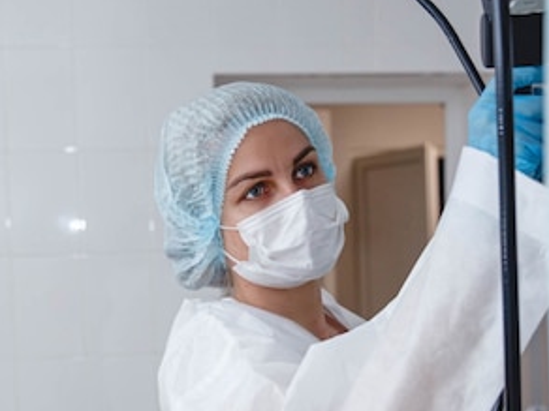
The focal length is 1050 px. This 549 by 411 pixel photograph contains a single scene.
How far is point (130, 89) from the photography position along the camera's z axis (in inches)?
99.4

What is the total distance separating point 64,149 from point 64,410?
2.00 feet

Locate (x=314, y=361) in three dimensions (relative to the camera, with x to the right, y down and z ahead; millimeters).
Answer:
(40, 154, 1027)

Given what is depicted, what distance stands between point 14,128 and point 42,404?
64 cm

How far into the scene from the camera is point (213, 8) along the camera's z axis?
100 inches

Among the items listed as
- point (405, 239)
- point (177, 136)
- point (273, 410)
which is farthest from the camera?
point (405, 239)

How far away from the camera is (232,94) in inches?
59.8

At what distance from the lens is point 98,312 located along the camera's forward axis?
98.7 inches

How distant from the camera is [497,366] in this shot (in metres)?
0.92

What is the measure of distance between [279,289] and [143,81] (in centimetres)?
113

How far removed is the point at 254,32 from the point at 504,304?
1844mm

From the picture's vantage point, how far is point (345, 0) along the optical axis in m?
2.57

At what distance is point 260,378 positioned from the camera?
1091 millimetres

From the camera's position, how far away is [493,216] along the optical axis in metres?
0.88

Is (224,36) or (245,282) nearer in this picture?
(245,282)

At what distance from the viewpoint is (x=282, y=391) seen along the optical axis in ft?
3.56

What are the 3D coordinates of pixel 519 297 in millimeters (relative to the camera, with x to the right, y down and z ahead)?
(203, 76, 850)

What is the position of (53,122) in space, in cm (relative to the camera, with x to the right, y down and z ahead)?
(-51, -19, 252)

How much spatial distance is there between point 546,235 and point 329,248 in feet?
2.17

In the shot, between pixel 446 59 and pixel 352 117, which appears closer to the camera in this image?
pixel 446 59

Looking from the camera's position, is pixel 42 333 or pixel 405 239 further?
pixel 405 239

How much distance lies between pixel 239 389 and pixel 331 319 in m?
0.54

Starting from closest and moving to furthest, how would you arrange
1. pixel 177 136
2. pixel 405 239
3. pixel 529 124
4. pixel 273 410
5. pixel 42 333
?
1. pixel 529 124
2. pixel 273 410
3. pixel 177 136
4. pixel 42 333
5. pixel 405 239
